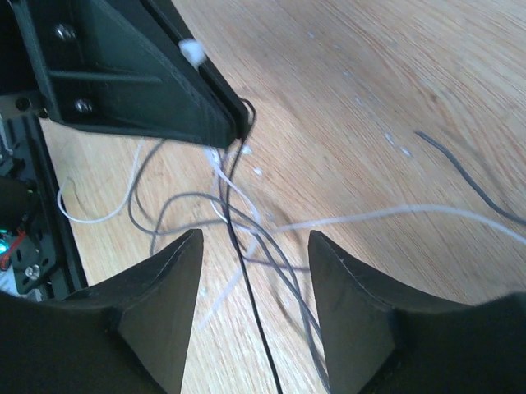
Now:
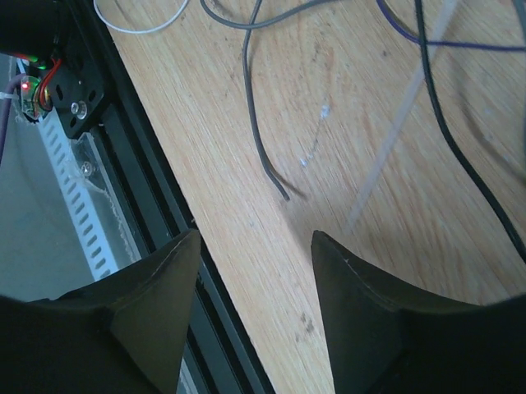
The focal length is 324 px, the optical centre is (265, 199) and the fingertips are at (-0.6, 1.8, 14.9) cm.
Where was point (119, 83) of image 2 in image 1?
[69, 253]
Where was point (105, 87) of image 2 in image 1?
[57, 258]
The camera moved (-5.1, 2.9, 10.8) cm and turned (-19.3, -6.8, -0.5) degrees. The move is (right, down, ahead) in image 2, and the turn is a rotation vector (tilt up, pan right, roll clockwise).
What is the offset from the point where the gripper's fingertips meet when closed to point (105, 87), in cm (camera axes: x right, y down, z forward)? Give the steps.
Same point in image 1: (57, 258)
Lens distortion: small
With the camera's turn undone = (57, 258) rotated by (19.3, 6.8, 0.5) degrees = (108, 146)
Shift in y = 146 - 87 = 59 px
Pixels from centre = 146 - 199 = -53 px
Depth = (focal length × move down - pixels from centre × move ahead) / shift = (324 × 2.9 - (-53) × 10.8) / 59 = (939.6 - (-572.4)) / 59 = 1512 / 59 = 25.6 cm
Right of the camera ≈ -12.8 cm
Down from the camera ≈ -8.9 cm
From the fingertips = (right, down, depth) - fingertips = (-12.8, -8.9, 25.6) - (-0.6, 1.8, 14.9) = (-12.2, -10.7, 10.7) cm
Between the fingers? no
